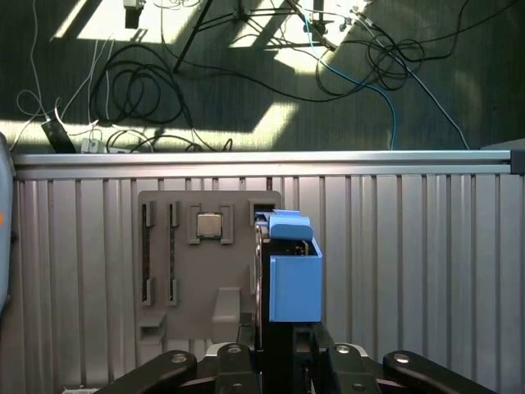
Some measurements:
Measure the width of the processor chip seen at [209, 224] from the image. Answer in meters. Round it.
0.03

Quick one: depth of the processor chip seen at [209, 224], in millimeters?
459

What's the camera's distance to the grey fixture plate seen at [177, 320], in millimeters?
470

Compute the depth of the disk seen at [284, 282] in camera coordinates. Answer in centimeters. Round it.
12

